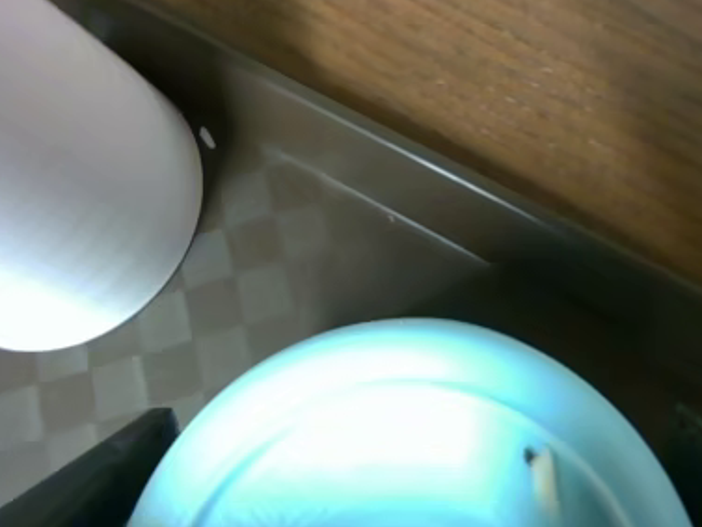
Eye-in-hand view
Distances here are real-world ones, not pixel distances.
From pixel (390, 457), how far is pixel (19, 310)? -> about 9.0 cm
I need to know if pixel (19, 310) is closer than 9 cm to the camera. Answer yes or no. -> no
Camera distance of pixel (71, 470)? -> about 7.7 cm
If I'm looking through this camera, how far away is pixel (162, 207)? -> about 13.9 cm
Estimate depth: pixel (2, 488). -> about 14.6 cm
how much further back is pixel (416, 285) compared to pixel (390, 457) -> about 7.3 cm
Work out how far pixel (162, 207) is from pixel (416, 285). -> about 6.0 cm
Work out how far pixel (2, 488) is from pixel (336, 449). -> about 11.0 cm
